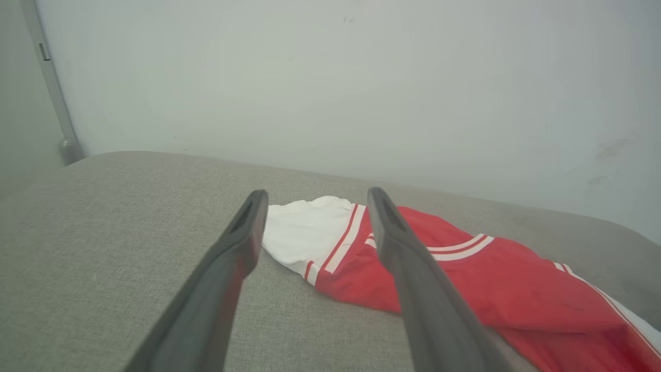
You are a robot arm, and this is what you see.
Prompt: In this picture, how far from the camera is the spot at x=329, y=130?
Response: 60.8 cm

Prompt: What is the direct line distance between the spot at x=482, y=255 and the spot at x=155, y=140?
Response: 73.6 cm

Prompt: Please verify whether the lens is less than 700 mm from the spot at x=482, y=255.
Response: yes

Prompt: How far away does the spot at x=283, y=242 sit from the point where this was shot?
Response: 26.4 cm

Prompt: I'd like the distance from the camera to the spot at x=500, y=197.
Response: 69.0 cm

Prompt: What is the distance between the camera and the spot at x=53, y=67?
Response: 54.9 cm

